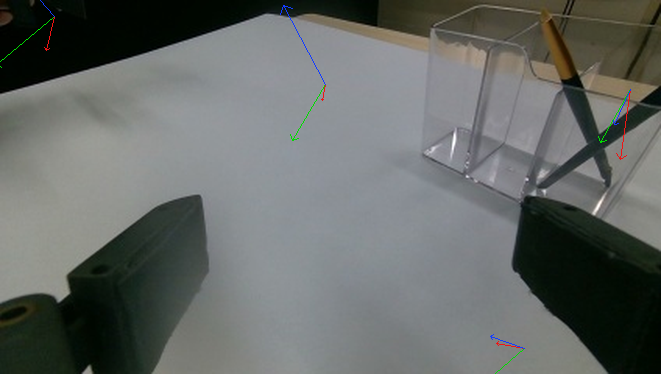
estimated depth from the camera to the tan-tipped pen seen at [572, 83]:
16.8 cm
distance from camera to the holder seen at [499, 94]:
19.8 cm
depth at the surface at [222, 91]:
41.1 cm
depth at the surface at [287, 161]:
28.7 cm
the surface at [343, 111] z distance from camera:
34.4 cm
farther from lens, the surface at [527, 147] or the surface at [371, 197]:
the surface at [371, 197]
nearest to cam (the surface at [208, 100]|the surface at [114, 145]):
the surface at [114, 145]
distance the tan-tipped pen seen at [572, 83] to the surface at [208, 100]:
35.1 cm
